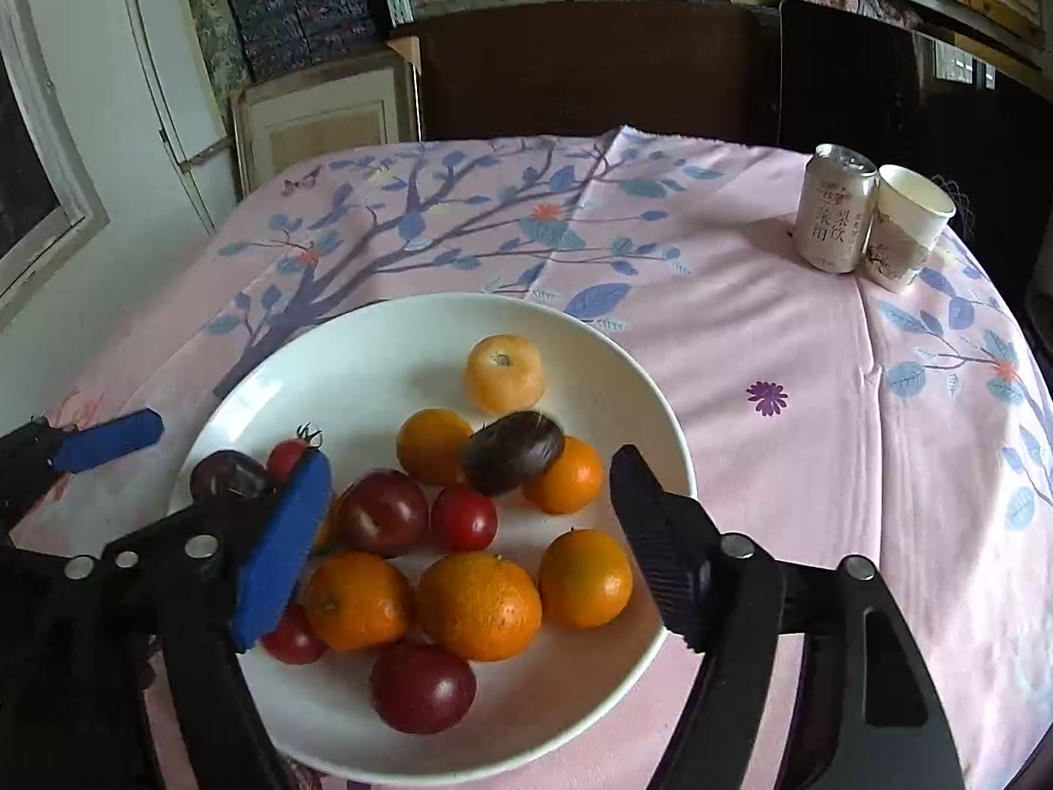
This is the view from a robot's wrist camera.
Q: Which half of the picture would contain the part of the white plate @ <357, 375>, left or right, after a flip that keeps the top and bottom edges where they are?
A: Right.
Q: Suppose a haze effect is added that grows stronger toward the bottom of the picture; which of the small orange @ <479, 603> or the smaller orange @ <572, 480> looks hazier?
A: The small orange.
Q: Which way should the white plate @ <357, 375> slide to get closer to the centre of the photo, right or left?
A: Right.
